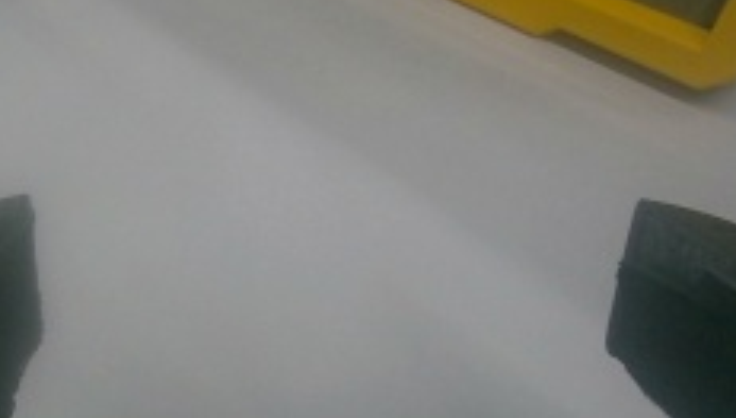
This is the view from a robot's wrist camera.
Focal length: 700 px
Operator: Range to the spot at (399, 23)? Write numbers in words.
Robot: twelve inches
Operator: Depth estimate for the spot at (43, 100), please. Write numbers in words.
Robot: ten inches
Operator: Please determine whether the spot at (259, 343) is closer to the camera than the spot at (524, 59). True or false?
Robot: true
